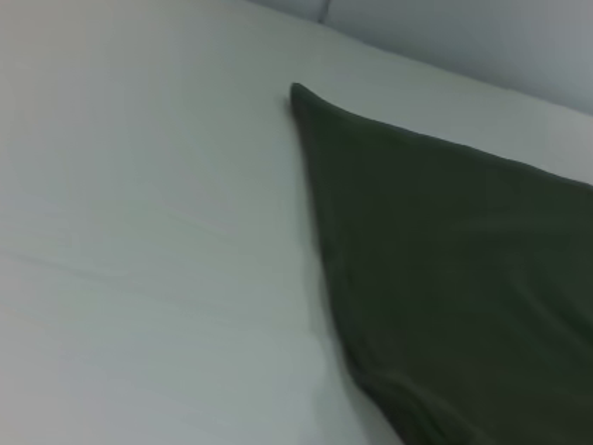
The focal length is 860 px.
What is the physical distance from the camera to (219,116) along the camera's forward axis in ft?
1.781

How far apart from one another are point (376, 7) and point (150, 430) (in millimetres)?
679

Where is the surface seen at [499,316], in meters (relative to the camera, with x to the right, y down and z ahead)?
(0.098, 0.046, 0.424)

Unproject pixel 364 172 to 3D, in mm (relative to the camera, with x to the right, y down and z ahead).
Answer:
(41, -31, 535)

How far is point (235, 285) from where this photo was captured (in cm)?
36.3

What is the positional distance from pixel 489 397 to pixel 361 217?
0.146 metres

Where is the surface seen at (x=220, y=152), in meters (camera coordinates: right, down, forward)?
(-0.043, -0.040, 0.489)

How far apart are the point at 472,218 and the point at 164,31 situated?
0.941 ft

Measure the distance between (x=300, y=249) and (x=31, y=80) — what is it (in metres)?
0.193

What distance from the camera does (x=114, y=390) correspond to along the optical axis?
274 mm

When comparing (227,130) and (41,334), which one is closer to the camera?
(41,334)

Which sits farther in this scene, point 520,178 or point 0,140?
point 520,178

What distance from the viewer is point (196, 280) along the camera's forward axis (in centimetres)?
35.5

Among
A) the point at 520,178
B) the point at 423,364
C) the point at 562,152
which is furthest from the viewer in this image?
the point at 562,152

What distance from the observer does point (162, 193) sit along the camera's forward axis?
1.367ft

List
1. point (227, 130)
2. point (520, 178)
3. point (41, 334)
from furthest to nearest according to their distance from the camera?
1. point (520, 178)
2. point (227, 130)
3. point (41, 334)

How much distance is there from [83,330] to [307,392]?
8.4cm

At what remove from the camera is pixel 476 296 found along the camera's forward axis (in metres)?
0.434

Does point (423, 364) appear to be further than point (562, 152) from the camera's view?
No

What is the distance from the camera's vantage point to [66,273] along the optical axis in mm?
324

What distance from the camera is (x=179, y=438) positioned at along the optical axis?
26.5 centimetres

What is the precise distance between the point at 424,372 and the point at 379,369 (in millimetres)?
27

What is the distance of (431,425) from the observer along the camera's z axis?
30.0cm
